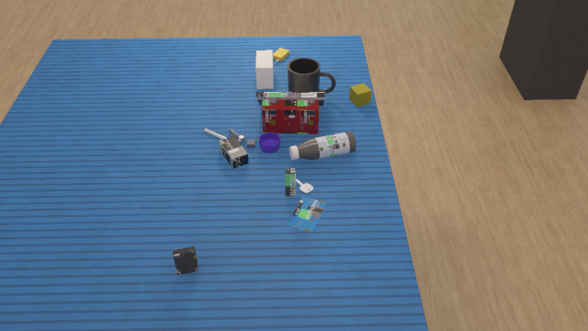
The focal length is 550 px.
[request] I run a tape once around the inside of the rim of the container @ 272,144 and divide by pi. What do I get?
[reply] 4.7 cm.
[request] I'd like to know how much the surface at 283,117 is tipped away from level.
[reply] 90°.
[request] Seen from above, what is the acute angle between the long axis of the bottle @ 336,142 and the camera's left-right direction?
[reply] 16°.
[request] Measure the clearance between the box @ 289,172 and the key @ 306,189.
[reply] 1.1 cm.
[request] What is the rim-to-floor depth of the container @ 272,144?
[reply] 1.8 cm.
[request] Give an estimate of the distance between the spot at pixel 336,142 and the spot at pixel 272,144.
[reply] 15.2 cm.
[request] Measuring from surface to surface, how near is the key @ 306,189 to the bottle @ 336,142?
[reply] 4.5 cm.
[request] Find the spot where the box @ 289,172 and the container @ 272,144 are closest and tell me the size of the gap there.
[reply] 12.5 cm.
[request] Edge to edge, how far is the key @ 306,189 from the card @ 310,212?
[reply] 0.9 cm.
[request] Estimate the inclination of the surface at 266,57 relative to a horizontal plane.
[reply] 0°.
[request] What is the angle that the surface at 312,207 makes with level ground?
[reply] 0°.
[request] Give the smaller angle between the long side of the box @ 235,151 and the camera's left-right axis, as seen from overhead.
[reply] 61°.
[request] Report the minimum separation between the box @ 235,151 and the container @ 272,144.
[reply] 4.2 cm.
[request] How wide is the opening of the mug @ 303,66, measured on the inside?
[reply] 7.1 cm.
